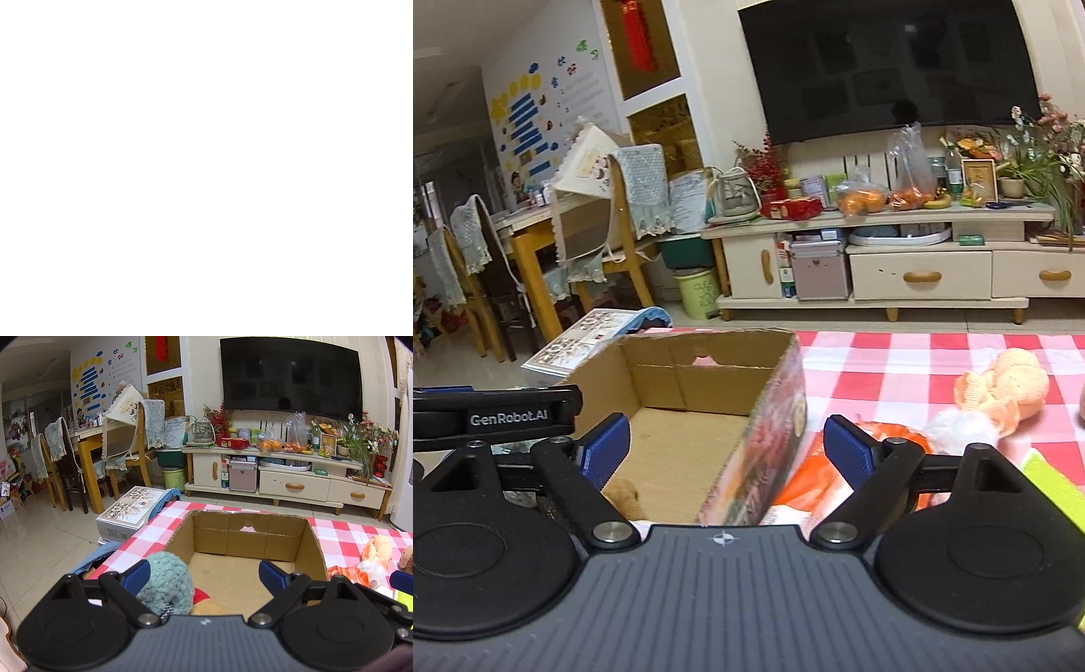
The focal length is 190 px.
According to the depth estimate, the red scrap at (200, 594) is 0.23 m from the camera.
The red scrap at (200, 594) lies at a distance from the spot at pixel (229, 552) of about 0.15 m.
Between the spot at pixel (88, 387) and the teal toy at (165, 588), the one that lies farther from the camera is the spot at pixel (88, 387).
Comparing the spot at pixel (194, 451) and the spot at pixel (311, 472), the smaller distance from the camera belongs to the spot at pixel (311, 472).
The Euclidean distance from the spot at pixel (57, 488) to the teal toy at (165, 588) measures 2.04 m.
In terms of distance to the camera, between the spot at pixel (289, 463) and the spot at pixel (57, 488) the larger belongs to the spot at pixel (57, 488).
